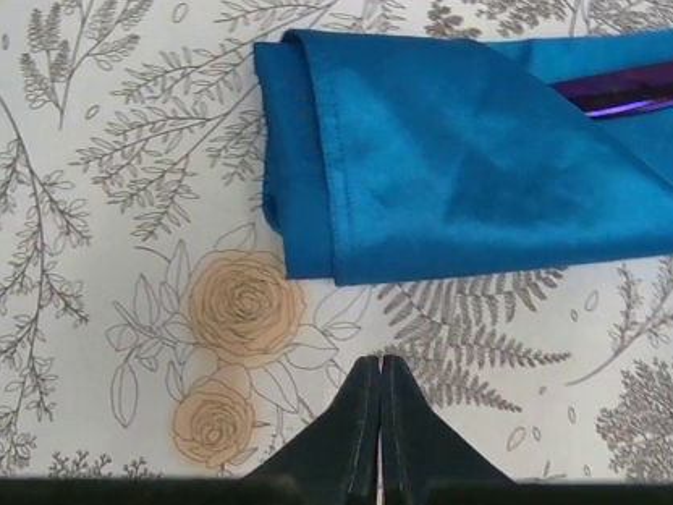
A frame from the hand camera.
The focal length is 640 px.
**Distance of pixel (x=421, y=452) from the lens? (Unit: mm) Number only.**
87

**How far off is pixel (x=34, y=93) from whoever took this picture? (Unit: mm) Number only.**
225

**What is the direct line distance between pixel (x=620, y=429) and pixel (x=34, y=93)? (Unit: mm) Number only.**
241

